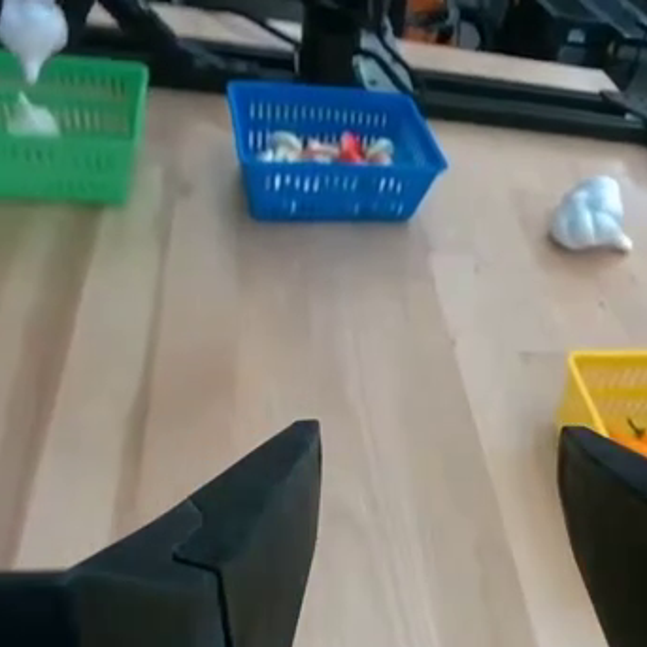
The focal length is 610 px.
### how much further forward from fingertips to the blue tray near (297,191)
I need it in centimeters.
Approximately 35.3 centimeters.

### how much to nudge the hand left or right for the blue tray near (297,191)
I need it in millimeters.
Left by 74 millimeters.

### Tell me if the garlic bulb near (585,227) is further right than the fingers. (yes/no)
Yes.

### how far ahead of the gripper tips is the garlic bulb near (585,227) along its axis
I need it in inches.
Approximately 15.4 inches.

